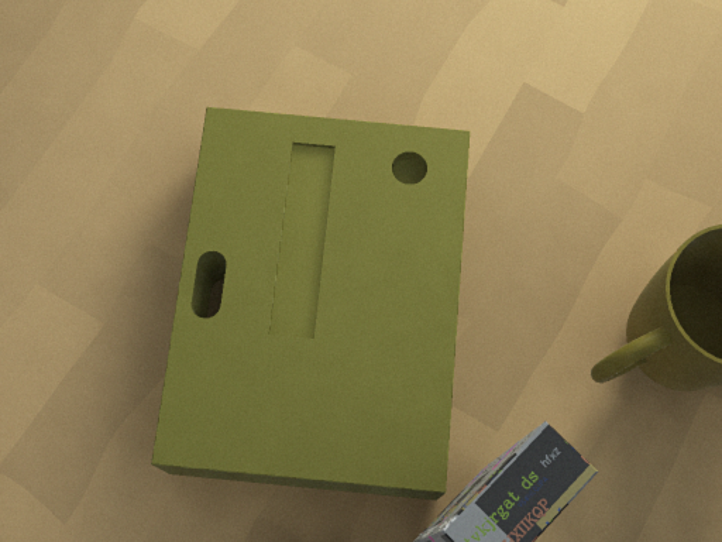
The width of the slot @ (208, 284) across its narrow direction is 15 millimeters.
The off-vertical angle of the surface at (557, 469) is 90 deg.
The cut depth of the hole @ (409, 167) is 10 millimeters.
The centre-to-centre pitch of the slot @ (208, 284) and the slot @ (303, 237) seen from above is 55 millimeters.
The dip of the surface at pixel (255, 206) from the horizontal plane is 0 deg.
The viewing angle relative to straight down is 17 deg.
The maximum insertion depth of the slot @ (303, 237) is 3 millimeters.
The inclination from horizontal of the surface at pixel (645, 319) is 87 deg.
